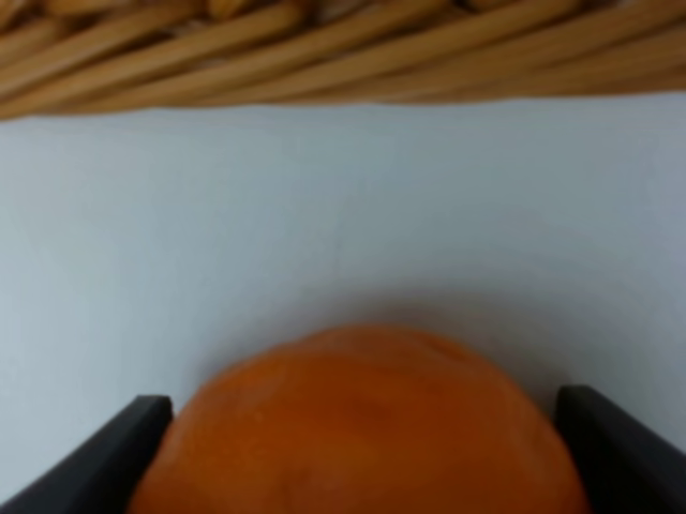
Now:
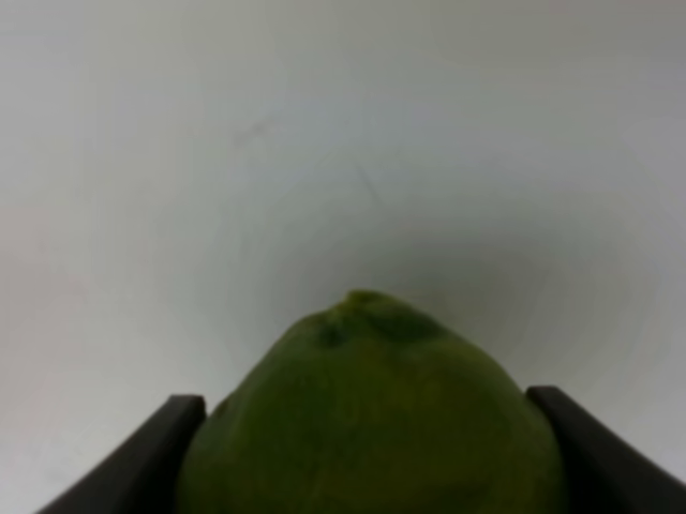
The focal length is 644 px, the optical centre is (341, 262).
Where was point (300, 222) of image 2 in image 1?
out of view
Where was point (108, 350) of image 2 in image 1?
out of view
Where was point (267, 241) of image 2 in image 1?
out of view
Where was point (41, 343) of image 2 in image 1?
out of view
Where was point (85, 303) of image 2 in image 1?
out of view
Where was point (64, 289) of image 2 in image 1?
out of view
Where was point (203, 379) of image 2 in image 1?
out of view
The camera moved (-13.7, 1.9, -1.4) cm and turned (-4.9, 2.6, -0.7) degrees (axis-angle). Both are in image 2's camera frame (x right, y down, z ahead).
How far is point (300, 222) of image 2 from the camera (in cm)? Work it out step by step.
Same point in image 1: out of view, so can't triangulate
Depth by eye ≈ 14.9 cm
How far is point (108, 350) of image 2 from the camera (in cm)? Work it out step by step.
Same point in image 1: out of view, so can't triangulate
Depth by eye ≈ 15.7 cm
